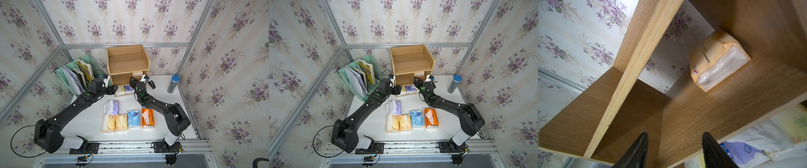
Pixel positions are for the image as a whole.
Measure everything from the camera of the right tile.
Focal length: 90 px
Distance the end effector must still advance to draw level with the peach pack at (x=718, y=62), in centimeters? Reply in plain English.

Looks like 10.1 centimeters.

How far to the side of the end effector does the peach pack at (x=718, y=62) lie, in centimeters? Reply in plain English.

Should be 7.8 centimeters right.

To have my jaws aim straight at the peach pack at (x=718, y=62), which way in my camera view: up or down? Reply in plain English.

In the picture, up.

